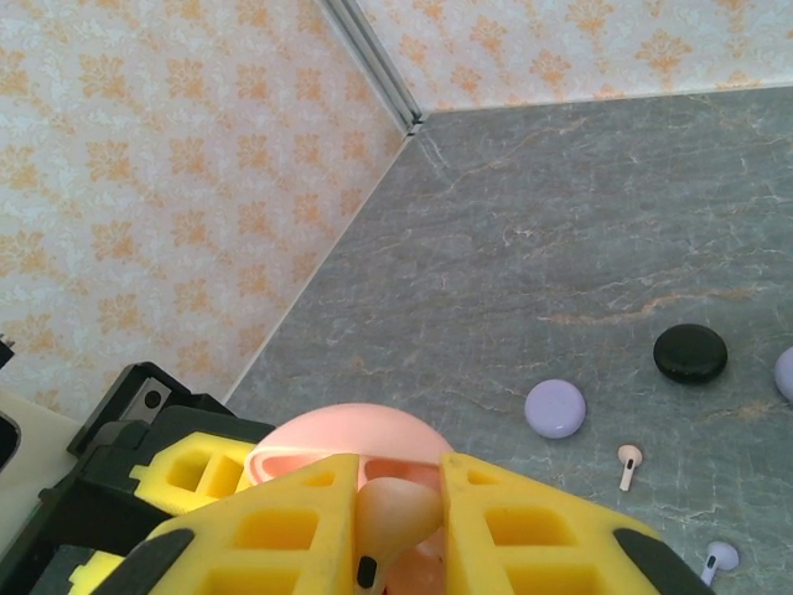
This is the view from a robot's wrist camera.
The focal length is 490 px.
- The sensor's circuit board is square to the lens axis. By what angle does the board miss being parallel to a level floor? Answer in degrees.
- 49 degrees
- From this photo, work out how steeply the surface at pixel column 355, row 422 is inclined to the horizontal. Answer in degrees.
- 29 degrees
